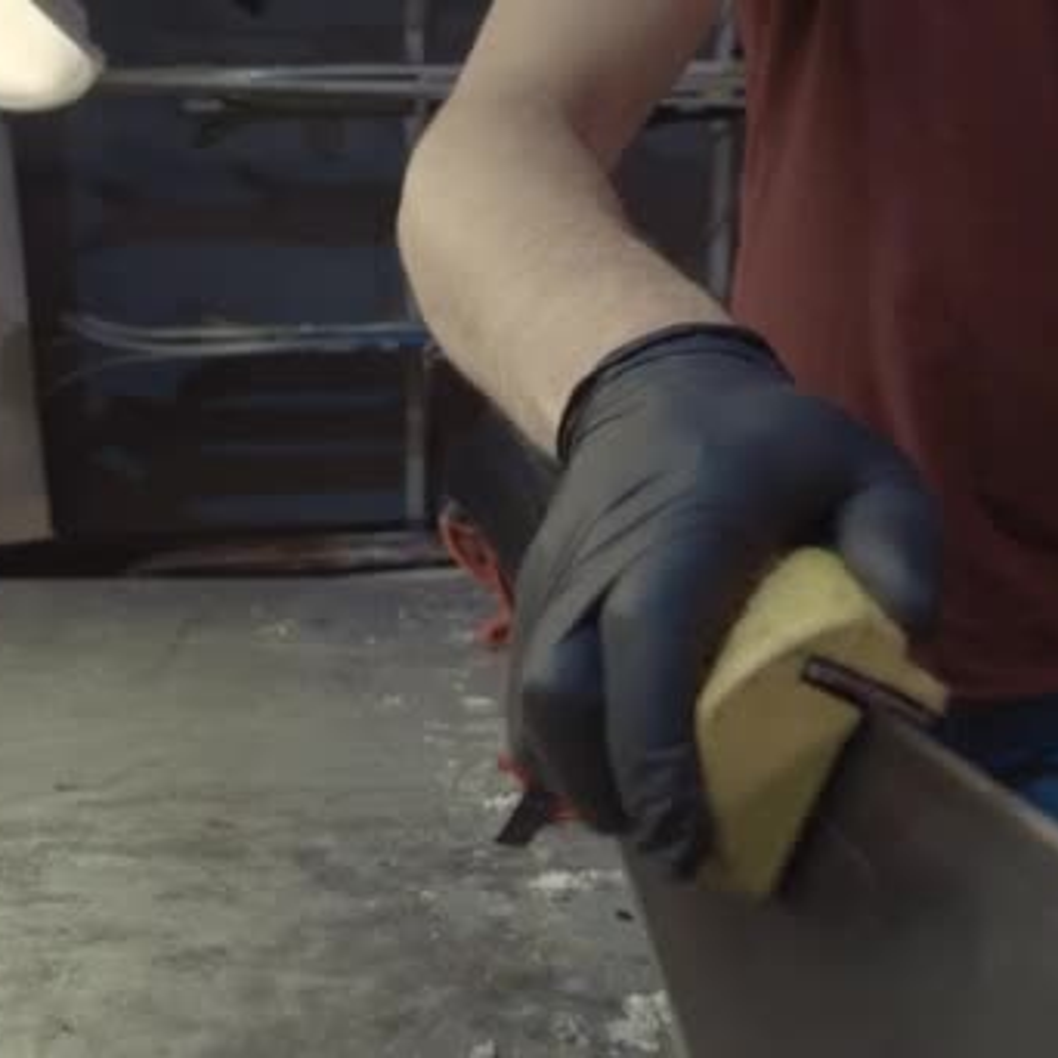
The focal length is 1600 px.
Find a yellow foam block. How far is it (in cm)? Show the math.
Position in the image: (790, 713)
Edge pixels: (722, 886), (842, 564)
Size in the image = sqrt((842 - 722)^2 + (886 - 564)^2) = 344 px
Real size: about 8.1 cm
Distance from the camera = focal length * real size / size in the image = 1600 * 8.1 / 344 = 37.7 cm
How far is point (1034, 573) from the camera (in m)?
0.602
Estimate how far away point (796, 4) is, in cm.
56.0
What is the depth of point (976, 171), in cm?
55.1
